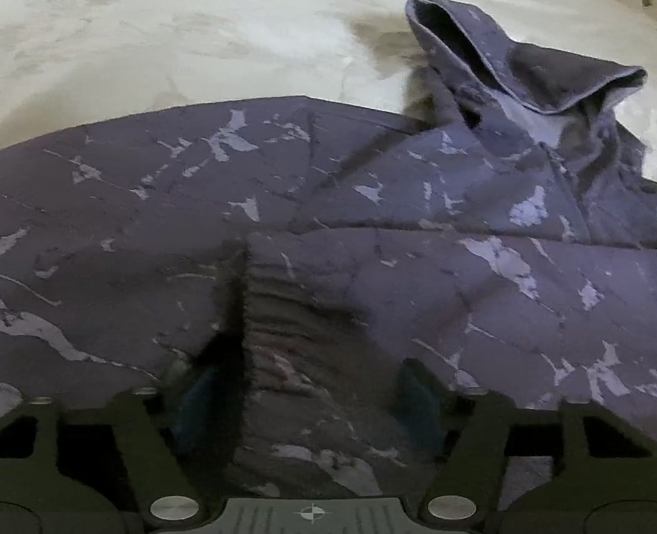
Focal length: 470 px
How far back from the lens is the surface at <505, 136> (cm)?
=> About 28.2cm.
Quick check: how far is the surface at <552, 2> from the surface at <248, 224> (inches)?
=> About 36.6in.
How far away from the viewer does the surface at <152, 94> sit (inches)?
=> About 10.1in.
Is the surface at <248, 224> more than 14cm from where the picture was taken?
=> Yes.
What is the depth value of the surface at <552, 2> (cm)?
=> About 76.5cm.
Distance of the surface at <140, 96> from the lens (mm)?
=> About 252mm.
